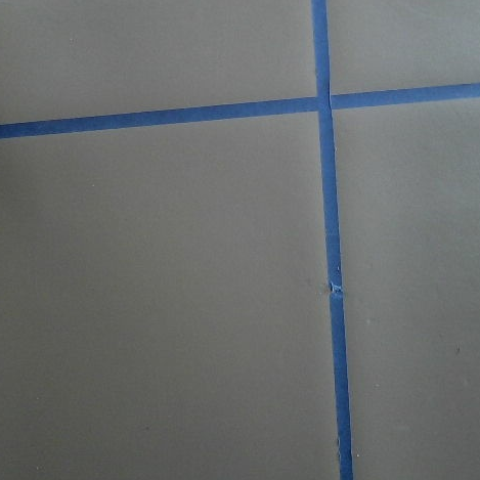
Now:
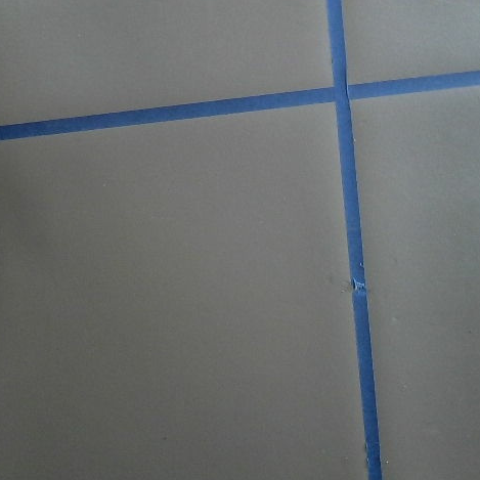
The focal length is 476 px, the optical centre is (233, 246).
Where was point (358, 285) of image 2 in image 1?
[335, 287]
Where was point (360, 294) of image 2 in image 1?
[337, 296]
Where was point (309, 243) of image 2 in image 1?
[289, 246]
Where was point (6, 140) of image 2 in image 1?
out of view
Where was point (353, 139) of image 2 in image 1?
[334, 148]
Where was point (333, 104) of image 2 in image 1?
[315, 114]
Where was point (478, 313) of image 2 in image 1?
[449, 318]
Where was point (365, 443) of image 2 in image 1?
[338, 438]
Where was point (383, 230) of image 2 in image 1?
[360, 236]
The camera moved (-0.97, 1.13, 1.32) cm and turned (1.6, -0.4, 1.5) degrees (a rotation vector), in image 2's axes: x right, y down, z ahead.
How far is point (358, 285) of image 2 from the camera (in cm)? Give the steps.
In image 1: (335, 287)
Lens distortion: small
Without the rotation = (335, 287) rotated by (-1.6, 0.4, -1.5) degrees = (340, 298)
Shift in x = 340 − 358 = -18 px
Pixels from centre = 340 − 233 = 107 px
Depth = (focal length × move right − pixels from centre × move ahead) / shift = (476 × (-0.97) − 107 × 1.32) / (-18) = (-461.72 − 141.24) / (-18) = -602.96 / (-18) = 33.5 cm
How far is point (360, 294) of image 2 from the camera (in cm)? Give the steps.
In image 1: (337, 296)
Lens distortion: small
Without the rotation = (337, 296) rotated by (-1.6, 0.4, -1.5) degrees = (342, 307)
Shift in x = 342 − 360 = -18 px
Pixels from centre = 342 − 233 = 109 px
Depth = (focal length × move right − pixels from centre × move ahead) / shift = (476 × (-0.97) − 109 × 1.32) / (-18) = (-461.72 − 143.88) / (-18) = -605.6 / (-18) = 33.6 cm
